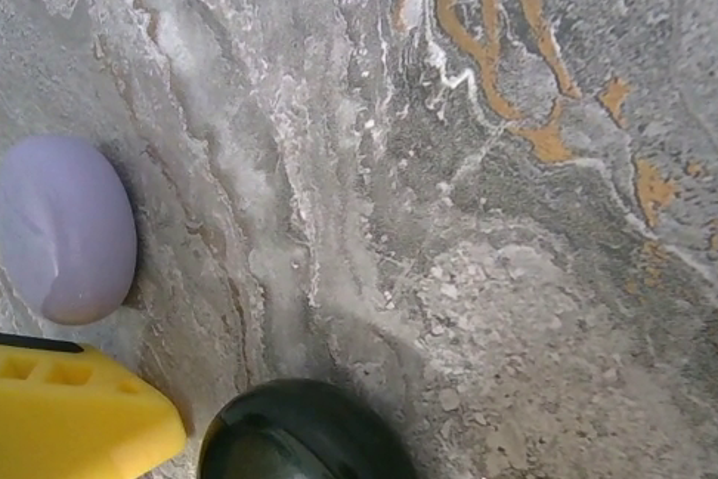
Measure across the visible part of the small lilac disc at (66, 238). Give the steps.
True size ≈ 4.7 cm
Edges: (56, 137), (75, 324)
Apparent size = √((75 - 56)² + (324 - 137)²) = 188 px
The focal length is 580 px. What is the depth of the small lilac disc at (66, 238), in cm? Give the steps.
Depth = focal length · true size / apparent size = 580 · 4.7 / 188 = 14.5 cm
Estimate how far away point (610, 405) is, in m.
0.083
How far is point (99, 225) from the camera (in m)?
0.135
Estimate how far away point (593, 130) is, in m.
0.077
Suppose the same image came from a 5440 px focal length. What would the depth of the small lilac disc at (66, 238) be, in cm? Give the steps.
Depth = focal length · true size / apparent size = 5440 · 4.7 / 188 = 136.0 cm
